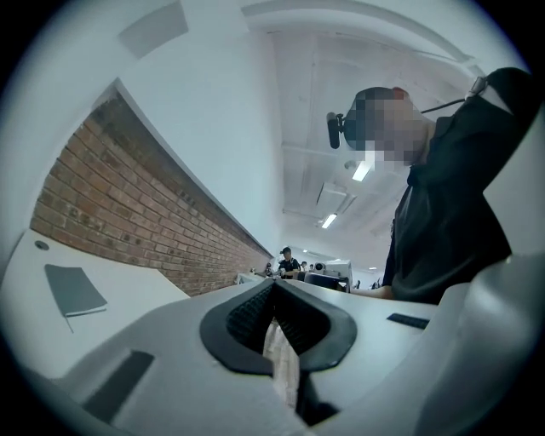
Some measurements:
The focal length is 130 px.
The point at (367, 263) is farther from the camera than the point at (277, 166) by 1.9 metres.
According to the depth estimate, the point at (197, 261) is 1.1 metres from the camera.
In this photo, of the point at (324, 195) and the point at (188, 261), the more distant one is the point at (324, 195).
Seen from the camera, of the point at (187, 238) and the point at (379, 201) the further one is the point at (379, 201).
